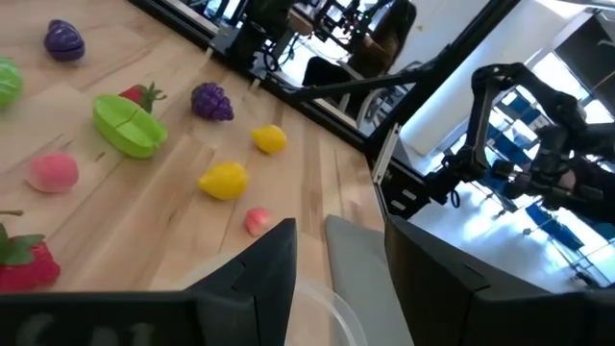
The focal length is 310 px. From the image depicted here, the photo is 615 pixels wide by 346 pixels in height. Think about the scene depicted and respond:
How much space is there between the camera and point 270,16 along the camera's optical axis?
585mm

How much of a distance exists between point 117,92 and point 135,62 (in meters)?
0.10

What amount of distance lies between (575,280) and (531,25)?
3362 millimetres

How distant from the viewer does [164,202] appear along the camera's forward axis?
0.30m

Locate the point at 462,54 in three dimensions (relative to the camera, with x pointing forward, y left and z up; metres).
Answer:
(0.637, -0.313, 0.251)

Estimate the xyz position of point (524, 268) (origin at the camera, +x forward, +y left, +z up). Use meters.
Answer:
(3.568, -2.470, -1.071)

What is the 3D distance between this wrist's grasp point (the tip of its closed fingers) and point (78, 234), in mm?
225

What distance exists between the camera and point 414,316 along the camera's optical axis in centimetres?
8.2

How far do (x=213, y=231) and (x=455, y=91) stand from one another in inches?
161.60

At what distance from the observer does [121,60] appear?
42.5cm

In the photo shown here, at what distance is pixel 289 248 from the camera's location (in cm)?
8.6

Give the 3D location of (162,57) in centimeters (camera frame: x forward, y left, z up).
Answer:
(50.2, 24.1, 19.3)

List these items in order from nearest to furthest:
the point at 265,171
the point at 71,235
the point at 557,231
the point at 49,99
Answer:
the point at 71,235, the point at 49,99, the point at 265,171, the point at 557,231

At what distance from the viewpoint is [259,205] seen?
390mm

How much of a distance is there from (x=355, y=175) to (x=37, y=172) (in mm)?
502

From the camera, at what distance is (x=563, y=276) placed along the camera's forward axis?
4050 millimetres

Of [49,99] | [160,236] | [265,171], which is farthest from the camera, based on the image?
[265,171]

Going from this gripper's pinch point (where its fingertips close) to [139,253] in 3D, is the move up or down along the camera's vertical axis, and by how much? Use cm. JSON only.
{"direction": "down", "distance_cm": 4.4}

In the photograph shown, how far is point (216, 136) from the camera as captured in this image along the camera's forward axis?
1.433ft

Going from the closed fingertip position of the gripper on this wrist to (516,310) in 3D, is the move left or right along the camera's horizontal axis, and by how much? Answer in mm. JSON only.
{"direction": "right", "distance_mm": 21}

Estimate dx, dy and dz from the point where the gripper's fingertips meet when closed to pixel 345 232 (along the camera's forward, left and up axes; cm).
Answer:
(32.9, -3.9, -6.0)

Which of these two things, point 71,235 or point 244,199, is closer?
point 71,235

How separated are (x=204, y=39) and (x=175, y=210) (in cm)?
44.1

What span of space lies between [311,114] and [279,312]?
648 millimetres

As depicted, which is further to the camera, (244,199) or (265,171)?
(265,171)

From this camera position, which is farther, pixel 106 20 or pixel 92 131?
pixel 106 20

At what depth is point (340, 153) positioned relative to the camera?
0.67 metres
